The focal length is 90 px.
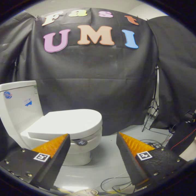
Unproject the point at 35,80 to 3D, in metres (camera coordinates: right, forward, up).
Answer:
(-0.652, 0.746, 0.223)

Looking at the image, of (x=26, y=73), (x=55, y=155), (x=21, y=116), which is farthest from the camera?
(x=26, y=73)

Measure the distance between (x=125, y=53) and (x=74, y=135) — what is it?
0.888 m

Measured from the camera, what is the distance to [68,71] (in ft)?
2.519

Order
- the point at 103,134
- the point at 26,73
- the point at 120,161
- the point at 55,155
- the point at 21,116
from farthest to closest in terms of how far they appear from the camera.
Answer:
the point at 103,134 → the point at 26,73 → the point at 120,161 → the point at 21,116 → the point at 55,155

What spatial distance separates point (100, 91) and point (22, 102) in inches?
25.36

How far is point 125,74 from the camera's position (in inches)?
31.10

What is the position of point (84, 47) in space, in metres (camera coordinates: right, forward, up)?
(-0.123, 0.710, 0.554)

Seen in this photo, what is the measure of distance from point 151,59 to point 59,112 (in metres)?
1.076

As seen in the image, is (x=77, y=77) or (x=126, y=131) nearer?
(x=77, y=77)

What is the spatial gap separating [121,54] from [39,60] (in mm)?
843

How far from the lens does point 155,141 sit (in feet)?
2.287

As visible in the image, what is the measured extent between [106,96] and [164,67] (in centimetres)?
79.4

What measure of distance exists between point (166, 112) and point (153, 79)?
0.496 metres

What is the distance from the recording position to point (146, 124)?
3.457 ft

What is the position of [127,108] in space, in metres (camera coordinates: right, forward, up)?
(0.311, 0.896, -0.120)

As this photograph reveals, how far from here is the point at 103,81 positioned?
800mm

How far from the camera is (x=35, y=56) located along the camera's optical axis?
2.246 feet

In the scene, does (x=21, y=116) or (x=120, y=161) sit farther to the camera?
(x=120, y=161)

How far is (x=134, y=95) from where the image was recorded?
0.860 m

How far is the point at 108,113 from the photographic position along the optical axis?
35.10 inches

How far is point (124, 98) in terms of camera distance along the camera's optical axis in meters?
0.858

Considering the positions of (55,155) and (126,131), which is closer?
(55,155)
